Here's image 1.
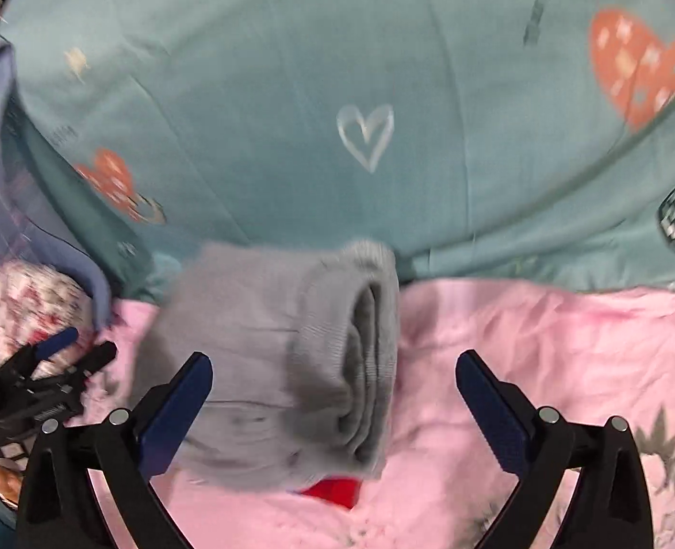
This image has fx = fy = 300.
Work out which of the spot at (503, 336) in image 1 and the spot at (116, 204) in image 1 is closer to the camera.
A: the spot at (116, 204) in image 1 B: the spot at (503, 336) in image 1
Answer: B
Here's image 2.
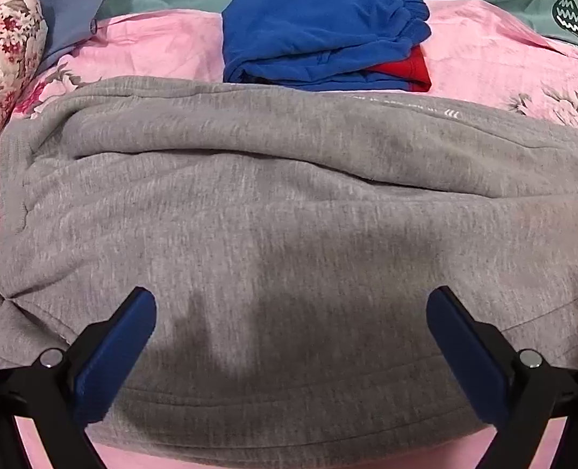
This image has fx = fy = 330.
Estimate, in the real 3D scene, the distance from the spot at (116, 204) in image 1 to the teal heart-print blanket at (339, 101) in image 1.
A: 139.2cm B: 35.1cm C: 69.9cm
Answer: B
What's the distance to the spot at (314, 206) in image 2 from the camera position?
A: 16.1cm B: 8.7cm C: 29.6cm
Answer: A
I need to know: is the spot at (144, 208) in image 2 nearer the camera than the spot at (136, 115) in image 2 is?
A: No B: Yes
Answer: B
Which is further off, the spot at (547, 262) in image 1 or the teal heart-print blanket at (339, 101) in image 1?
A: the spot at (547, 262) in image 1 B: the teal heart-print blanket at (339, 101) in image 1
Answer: A
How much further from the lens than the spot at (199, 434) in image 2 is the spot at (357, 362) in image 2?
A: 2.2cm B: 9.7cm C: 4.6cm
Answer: A
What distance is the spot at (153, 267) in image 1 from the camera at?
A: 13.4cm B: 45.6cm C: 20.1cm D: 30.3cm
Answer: B
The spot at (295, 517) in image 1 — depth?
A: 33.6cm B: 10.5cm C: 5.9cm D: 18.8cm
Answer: D
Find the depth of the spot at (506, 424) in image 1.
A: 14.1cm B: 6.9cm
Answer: B
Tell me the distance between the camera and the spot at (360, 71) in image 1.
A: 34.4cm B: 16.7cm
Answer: B
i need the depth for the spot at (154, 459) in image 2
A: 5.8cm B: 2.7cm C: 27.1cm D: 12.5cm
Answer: D
